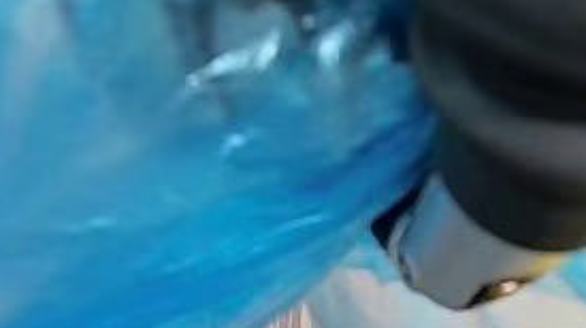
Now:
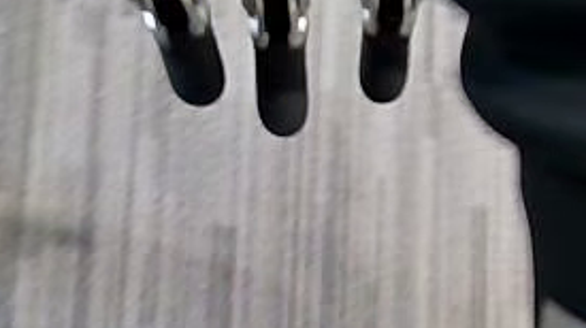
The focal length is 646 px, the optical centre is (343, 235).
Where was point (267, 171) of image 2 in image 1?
hidden
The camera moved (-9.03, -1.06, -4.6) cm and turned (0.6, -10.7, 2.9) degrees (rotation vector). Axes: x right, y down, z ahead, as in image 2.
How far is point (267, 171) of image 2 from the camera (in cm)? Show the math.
In image 1: hidden, so can't triangulate
Depth ≈ 63.9 cm
